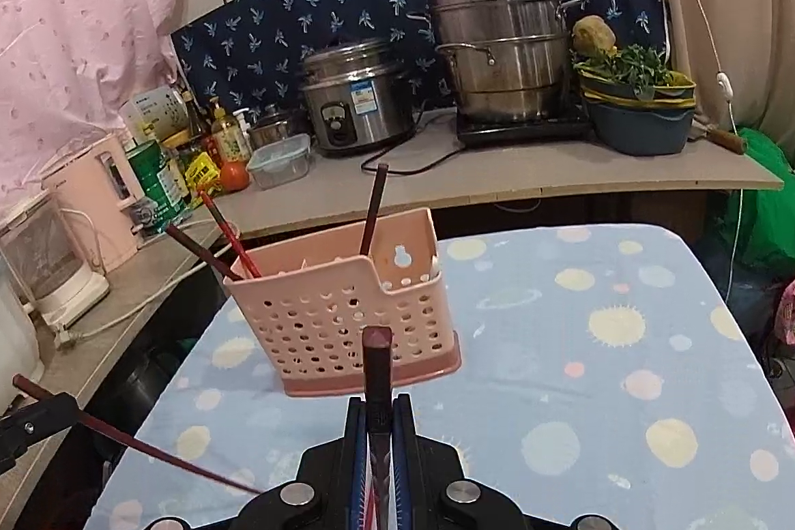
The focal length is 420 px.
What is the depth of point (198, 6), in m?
1.056
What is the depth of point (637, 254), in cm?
47.0
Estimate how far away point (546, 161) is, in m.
0.695
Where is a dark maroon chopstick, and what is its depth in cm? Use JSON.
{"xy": [179, 234], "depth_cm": 30.7}
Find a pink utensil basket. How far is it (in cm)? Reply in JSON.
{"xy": [308, 314], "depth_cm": 36.6}
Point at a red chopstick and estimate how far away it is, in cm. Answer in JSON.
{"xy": [235, 244], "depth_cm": 39.5}
